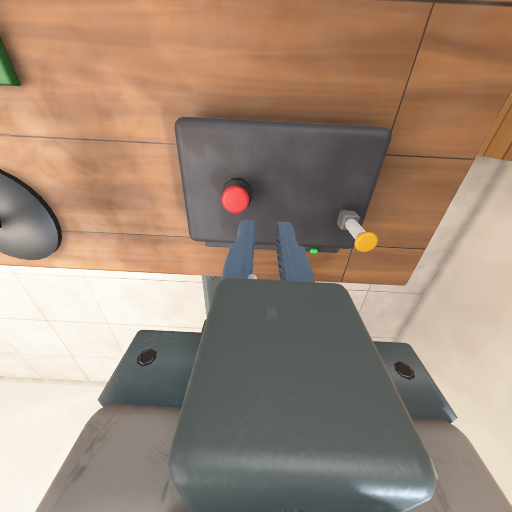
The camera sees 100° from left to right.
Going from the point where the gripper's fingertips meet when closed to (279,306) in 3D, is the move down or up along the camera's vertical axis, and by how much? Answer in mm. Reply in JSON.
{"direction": "down", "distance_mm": 30}

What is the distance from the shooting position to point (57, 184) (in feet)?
0.981

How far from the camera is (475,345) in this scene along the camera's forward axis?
3.377ft

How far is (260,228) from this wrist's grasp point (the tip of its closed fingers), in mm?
100

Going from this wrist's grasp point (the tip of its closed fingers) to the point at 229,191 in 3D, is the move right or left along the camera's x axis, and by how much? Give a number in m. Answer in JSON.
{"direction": "left", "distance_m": 0.034}

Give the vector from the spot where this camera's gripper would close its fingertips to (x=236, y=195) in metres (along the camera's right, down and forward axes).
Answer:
(-0.027, -0.041, 0.048)

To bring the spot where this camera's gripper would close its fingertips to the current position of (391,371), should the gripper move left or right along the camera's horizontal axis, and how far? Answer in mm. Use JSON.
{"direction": "right", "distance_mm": 28}

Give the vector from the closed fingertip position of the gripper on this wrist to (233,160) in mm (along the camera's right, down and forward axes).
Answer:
(-31, -80, 58)

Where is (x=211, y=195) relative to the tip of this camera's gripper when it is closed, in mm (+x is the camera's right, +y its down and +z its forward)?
(-58, -49, 78)

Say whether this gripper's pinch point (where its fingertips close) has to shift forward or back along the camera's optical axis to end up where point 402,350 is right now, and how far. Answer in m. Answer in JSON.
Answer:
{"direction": "back", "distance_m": 0.106}

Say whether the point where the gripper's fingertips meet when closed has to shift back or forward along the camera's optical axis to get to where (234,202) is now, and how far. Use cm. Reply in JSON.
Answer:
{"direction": "forward", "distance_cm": 5.2}

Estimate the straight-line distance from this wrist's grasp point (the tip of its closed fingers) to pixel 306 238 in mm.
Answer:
119

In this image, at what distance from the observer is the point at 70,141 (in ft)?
0.884

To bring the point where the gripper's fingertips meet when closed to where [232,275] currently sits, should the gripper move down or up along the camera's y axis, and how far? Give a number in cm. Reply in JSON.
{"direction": "down", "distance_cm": 2.9}

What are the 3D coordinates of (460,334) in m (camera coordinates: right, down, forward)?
(1.051, 0.404, 1.106)

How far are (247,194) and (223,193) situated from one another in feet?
0.079

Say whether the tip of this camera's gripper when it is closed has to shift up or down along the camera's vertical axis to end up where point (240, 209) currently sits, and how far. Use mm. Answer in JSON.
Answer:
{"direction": "up", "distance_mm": 29}

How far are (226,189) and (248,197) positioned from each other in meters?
0.023

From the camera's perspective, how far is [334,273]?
0.369 metres

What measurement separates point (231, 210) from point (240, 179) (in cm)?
3.6
